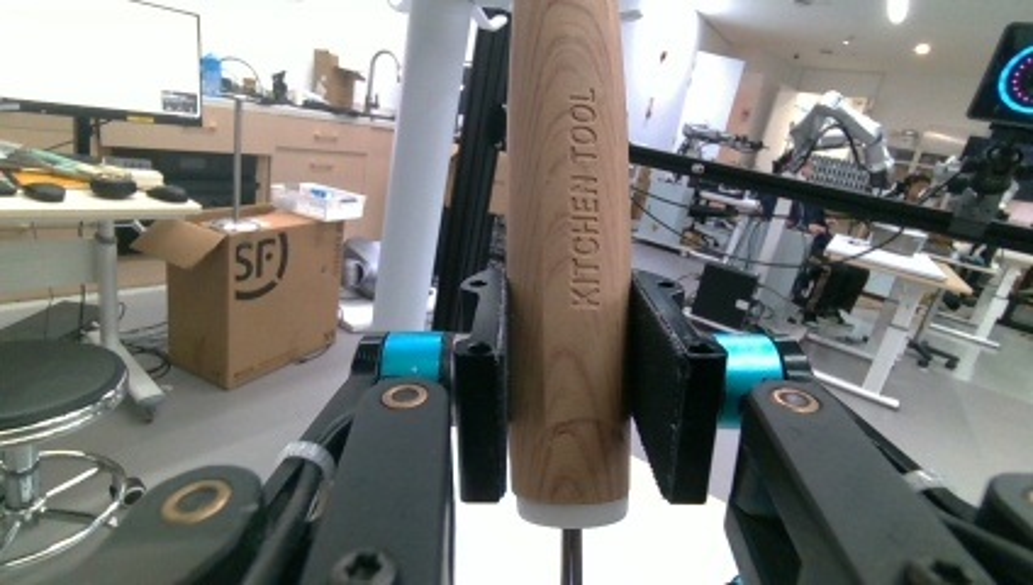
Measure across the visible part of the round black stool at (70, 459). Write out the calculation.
Actual span ≈ 39.7 cm
Opposite edges: (70, 342), (70, 547)
Apparent span = 547 − 342 = 205 px
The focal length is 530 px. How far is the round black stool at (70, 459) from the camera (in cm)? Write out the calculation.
Distance from the camera = focal length × actual span ÷ apparent span = 530 × 39.7 ÷ 205 = 102.6 cm
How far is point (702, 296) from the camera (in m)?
3.14
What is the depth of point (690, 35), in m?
4.82
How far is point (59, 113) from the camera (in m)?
1.39
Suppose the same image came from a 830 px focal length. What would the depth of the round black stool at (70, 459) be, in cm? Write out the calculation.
Distance from the camera = focal length × actual span ÷ apparent span = 830 × 39.7 ÷ 205 = 160.7 cm
